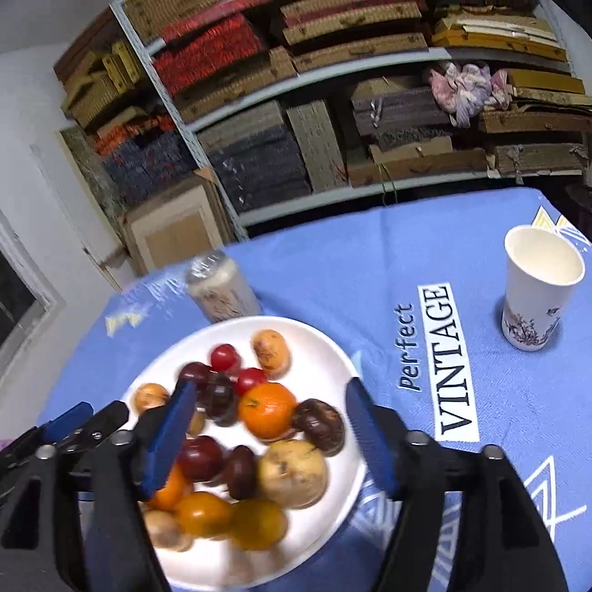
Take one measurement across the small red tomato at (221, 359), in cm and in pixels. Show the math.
Physical size ≈ 3.0 cm
Edges: (209, 359), (240, 359)
Size in the image = 240 − 209 = 31 px
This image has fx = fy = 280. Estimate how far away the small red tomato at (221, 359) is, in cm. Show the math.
Depth = focal length × physical size / size in the image = 280 × 3.0 / 31 = 27.1 cm
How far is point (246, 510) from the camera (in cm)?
13.6
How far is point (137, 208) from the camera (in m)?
1.297
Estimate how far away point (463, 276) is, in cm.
24.6
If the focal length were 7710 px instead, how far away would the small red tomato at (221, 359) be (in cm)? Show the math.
Depth = focal length × physical size / size in the image = 7710 × 3.0 / 31 = 746.1 cm
